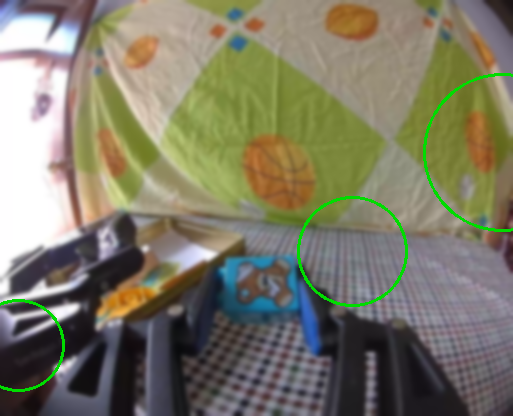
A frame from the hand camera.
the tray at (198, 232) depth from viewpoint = 37.6 cm.
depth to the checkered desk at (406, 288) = 23.3 cm.
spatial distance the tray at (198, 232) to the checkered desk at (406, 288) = 36.6 cm.
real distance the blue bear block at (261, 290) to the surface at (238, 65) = 45.6 cm.
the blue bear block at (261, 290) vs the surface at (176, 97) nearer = The blue bear block at (261, 290).
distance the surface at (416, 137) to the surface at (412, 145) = 2.1 cm.
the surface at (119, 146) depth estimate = 51.5 cm.
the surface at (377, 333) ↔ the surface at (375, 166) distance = 39.5 cm.
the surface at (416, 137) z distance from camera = 33.3 cm.
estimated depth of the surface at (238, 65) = 38.1 cm.
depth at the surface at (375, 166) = 37.6 cm.
